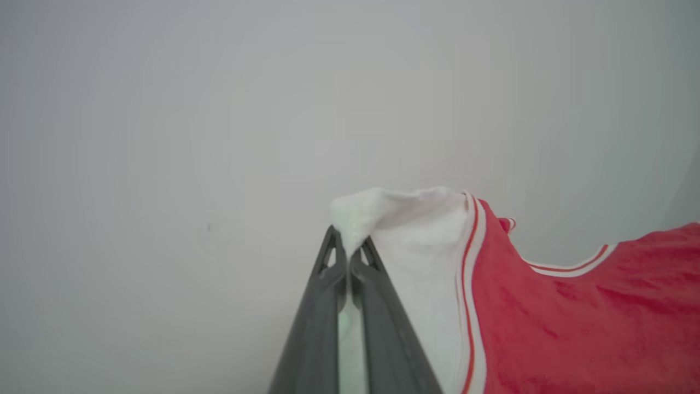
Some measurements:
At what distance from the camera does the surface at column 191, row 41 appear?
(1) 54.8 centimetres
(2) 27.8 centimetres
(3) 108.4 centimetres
(2)
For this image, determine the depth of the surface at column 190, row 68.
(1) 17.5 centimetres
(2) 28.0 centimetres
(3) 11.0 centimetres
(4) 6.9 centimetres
(2)
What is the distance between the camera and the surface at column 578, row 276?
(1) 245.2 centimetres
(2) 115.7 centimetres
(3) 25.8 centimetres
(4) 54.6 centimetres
(3)
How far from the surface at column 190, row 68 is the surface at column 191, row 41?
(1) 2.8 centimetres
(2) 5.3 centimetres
(1)
